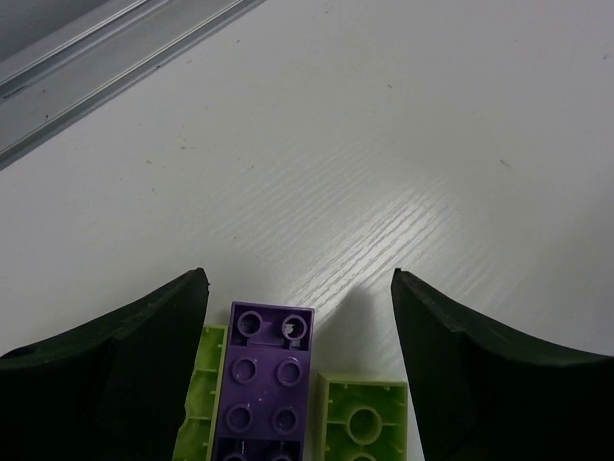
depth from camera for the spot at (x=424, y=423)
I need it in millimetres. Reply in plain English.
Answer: About 107 millimeters.
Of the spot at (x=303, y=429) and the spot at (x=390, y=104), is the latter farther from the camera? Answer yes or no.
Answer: Yes
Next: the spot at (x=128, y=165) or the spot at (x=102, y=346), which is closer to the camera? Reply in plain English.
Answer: It looks like the spot at (x=102, y=346) is nearer.
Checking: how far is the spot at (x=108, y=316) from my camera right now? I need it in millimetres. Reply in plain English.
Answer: About 99 millimeters.
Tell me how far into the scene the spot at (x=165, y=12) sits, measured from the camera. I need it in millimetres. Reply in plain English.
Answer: The spot at (x=165, y=12) sits about 189 millimeters away.
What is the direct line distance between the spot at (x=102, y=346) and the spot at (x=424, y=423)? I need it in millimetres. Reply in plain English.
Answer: I'd say 85 millimeters.
